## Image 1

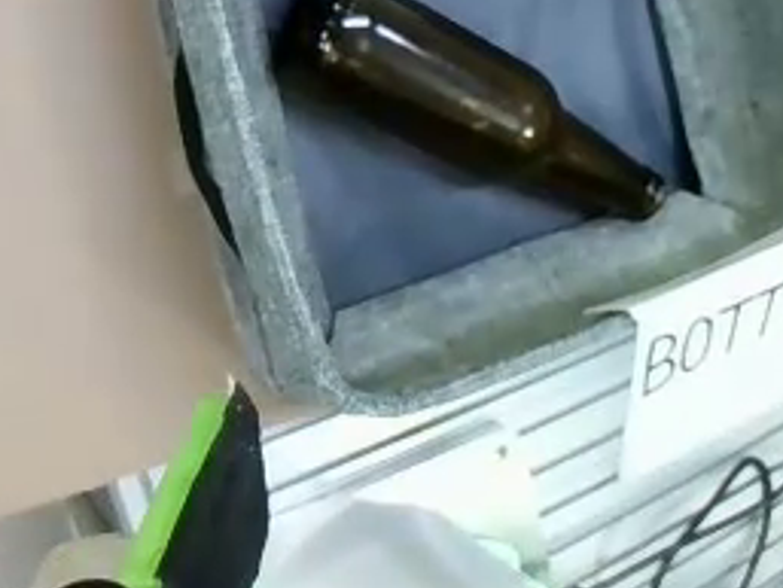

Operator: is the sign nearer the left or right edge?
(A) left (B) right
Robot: (B)
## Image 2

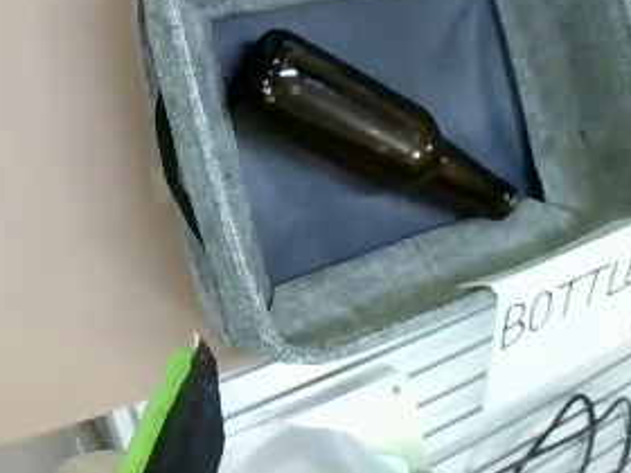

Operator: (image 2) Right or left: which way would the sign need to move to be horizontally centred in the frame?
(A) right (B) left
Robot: (B)
